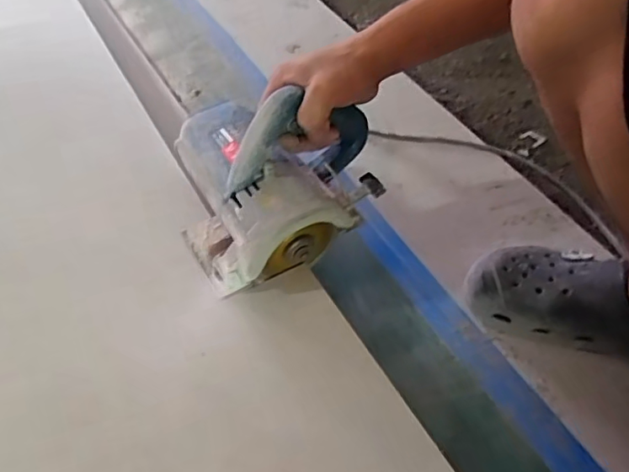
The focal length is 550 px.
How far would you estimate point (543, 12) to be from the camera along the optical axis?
1.041 feet

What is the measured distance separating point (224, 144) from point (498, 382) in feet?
1.196

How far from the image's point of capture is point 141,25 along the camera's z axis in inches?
36.57

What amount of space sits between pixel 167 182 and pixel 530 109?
630 millimetres

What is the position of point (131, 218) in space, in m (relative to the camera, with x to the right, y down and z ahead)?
(-0.209, -0.020, 0.615)

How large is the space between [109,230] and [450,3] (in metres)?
0.419

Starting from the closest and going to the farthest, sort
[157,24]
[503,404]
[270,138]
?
[270,138] < [503,404] < [157,24]

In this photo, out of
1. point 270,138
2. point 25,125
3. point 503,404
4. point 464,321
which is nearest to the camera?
point 270,138

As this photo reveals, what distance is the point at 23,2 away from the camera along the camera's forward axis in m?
0.846

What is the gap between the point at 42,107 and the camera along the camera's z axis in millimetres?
703

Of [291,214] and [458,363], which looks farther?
[458,363]

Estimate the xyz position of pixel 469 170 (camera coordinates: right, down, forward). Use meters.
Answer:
(0.208, -0.088, 0.750)

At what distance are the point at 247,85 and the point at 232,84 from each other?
0.88 inches

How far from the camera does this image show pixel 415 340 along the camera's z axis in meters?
0.601

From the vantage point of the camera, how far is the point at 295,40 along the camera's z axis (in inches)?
36.86

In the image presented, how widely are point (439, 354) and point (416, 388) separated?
1.90 inches

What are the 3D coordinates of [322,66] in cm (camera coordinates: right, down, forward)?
(0.6, -14.8, 47.9)

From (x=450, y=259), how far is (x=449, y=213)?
73 mm

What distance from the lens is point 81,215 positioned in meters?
0.606

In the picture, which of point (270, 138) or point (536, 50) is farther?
point (270, 138)

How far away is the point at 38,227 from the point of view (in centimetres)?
59.0

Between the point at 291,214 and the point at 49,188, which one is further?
the point at 49,188

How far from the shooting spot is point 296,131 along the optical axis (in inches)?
19.55
